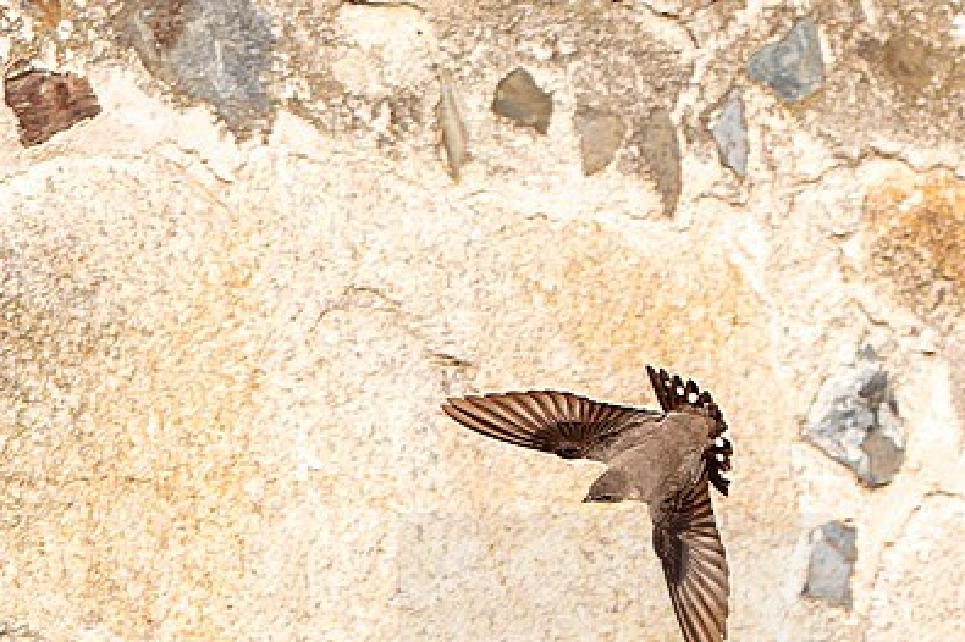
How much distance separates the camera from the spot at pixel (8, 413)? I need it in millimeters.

~1966 millimeters.

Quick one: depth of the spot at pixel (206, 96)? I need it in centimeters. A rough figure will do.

~200 centimeters.

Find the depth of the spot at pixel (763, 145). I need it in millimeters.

~2092 millimeters.

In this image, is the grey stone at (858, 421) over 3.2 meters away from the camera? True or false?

False.

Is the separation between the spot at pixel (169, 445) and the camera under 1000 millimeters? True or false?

False.

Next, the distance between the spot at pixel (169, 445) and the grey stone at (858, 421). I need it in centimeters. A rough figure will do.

~45 centimeters.

